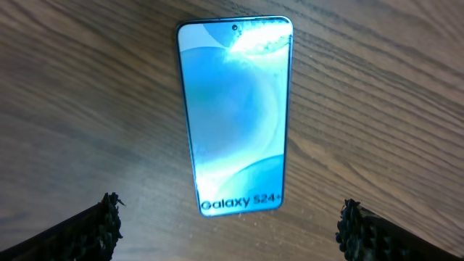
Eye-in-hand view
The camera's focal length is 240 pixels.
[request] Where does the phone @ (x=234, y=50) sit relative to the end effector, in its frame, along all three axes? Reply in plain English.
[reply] For the tool tip to get to the phone, move it 2 mm to the right, 52 mm up and 91 mm forward.
